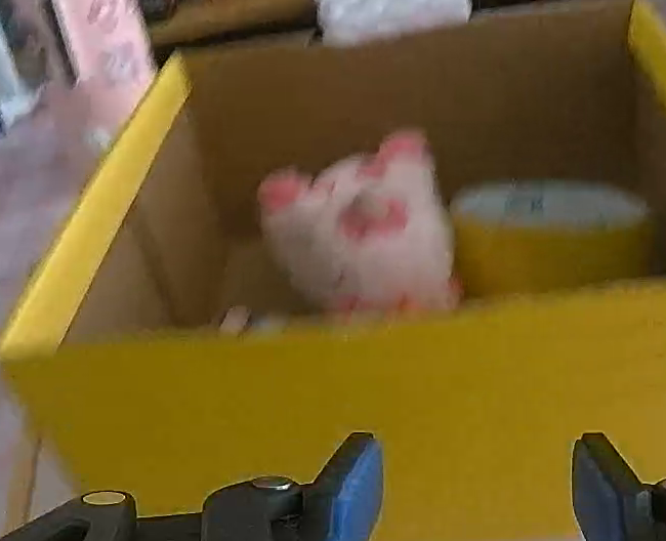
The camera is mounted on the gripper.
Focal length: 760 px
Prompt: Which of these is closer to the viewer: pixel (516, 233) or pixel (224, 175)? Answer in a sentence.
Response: Pixel (516, 233) is closer to the camera.

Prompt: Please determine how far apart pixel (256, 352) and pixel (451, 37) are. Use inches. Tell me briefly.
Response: Around 8.7 in.

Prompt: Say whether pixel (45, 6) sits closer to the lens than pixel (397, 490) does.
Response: Nope.

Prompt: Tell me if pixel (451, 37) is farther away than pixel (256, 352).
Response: Yep.

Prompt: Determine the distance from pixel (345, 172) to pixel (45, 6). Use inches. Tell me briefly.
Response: Roughly 10.0 in.

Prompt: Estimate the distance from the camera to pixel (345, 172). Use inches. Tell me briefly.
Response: Estimated at 13.7 in.

